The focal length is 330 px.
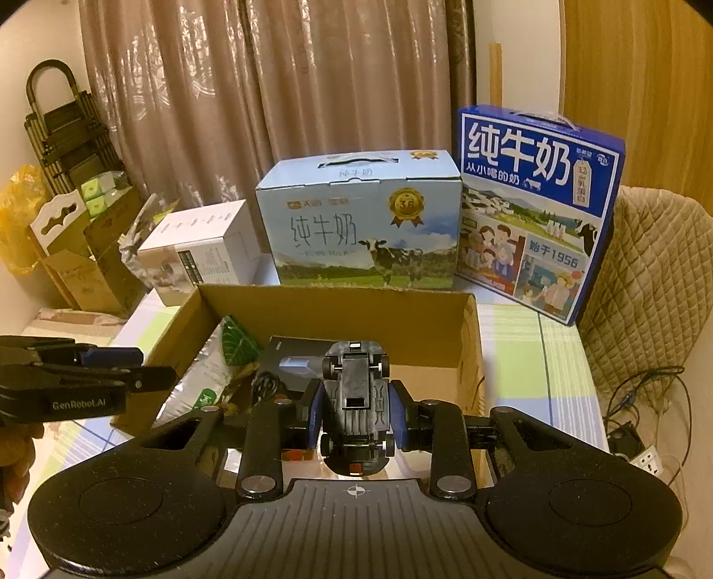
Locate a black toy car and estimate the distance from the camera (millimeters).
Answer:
[357, 401], 129 millimeters

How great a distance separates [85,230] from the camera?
832 mm

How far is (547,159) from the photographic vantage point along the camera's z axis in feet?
1.094

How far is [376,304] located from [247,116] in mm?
1241

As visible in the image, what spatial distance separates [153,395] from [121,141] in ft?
5.860

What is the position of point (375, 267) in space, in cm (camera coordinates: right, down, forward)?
(2.8, -6.0, 49.1)

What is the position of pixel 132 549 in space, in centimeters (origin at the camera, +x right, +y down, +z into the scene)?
(-3.5, 3.8, 3.3)

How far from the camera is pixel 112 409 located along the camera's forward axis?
5.75 inches

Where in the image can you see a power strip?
(651, 459)

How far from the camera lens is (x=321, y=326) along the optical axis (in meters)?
0.404

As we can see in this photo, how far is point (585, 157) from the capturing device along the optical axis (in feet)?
0.967

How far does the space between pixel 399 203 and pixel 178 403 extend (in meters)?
0.364

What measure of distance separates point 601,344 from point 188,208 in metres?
1.775

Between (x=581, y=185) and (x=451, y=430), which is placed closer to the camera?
(x=451, y=430)

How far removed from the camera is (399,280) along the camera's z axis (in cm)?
50.4

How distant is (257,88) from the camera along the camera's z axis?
1.091 metres

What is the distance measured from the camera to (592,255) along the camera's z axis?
0.356 metres

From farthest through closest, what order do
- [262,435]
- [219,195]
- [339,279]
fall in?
[219,195] → [339,279] → [262,435]

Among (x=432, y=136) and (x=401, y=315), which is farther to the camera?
(x=432, y=136)
